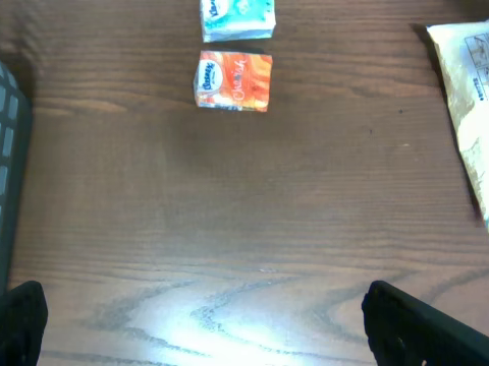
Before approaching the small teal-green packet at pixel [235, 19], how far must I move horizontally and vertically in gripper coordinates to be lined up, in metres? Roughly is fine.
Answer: right by 0.04 metres, up by 0.07 metres
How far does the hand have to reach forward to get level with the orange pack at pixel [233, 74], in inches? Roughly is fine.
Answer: 11 inches
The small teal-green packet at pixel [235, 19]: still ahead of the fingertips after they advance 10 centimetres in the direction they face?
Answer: yep
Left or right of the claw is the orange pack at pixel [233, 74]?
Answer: right
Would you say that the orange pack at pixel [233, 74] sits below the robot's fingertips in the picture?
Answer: nope
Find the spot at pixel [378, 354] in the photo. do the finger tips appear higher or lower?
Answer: higher
